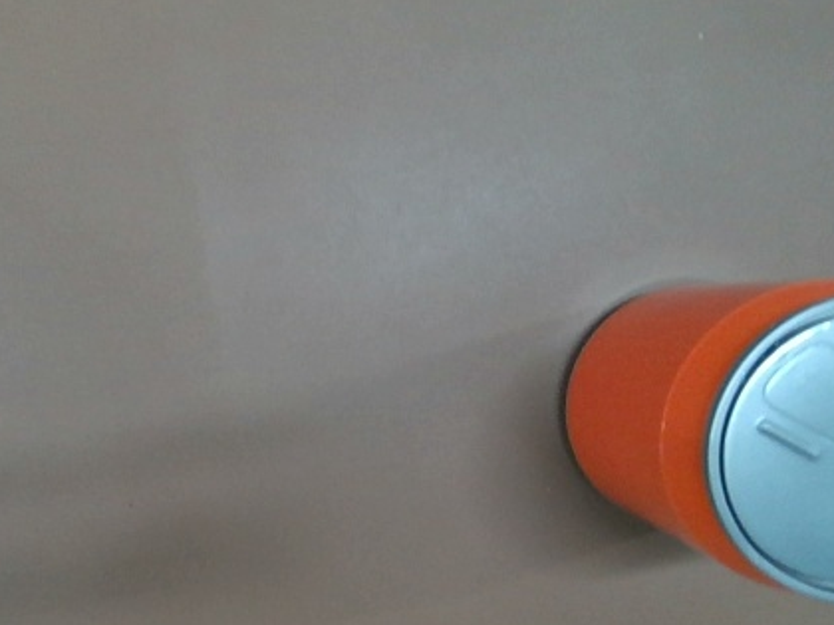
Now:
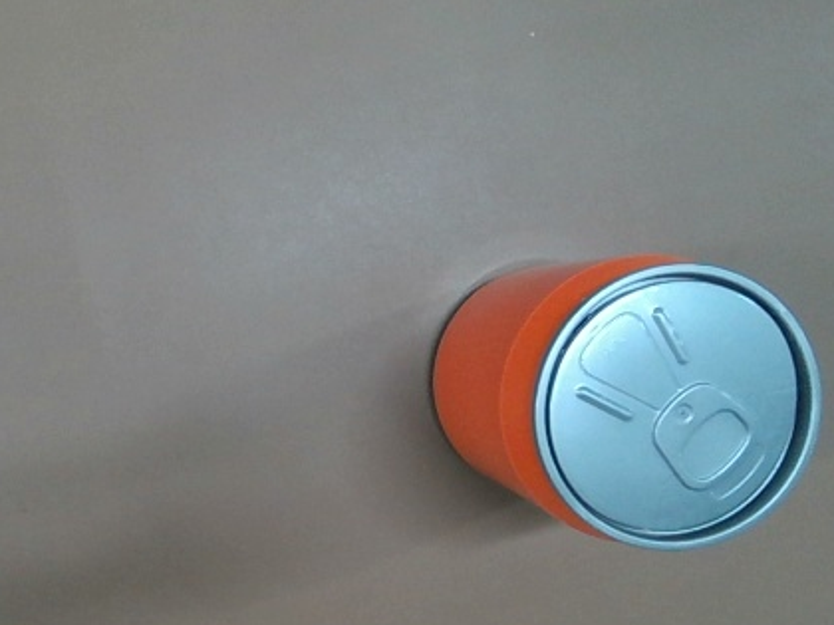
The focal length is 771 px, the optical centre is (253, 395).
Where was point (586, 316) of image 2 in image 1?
[774, 343]
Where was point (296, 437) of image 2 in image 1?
[414, 450]
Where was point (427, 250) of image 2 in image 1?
[569, 263]
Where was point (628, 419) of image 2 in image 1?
[815, 459]
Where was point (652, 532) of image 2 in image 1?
[832, 584]
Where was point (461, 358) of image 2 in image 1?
[606, 379]
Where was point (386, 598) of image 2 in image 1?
out of view
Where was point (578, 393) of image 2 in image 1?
[759, 427]
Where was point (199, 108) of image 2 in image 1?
[337, 102]
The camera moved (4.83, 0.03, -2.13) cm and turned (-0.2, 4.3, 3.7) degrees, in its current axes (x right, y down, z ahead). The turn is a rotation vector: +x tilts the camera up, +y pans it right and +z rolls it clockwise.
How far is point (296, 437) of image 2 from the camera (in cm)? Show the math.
Match in image 1: (414, 450)
Lens distortion: small
With the camera's turn undone = (414, 450) rotated by (0.2, -4.3, -3.7) degrees = (358, 438)
Disparity in x = 358 − 296 = 62 px
Pixels from centre = 358 − 253 = 105 px
Depth = (focal length × move right − pixels from centre × move ahead) / disparity = (771 × 4.83 − 105 × (-2.13)) / 62 = (3723.93 − (-223.65)) / 62 = 3947.58 / 62 = 63.7 cm
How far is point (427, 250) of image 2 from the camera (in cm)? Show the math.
Match in image 1: (569, 263)
Lens distortion: small
With the camera's turn undone = (569, 263) rotated by (0.2, -4.3, -3.7) degrees = (495, 246)
Disparity in x = 495 − 427 = 68 px
Pixels from centre = 495 − 253 = 242 px
Depth = (focal length × move right − pixels from centre × move ahead) / disparity = (771 × 4.83 − 242 × (-2.13)) / 68 = (3723.93 − (-515.46)) / 68 = 4239.39 / 68 = 62.3 cm
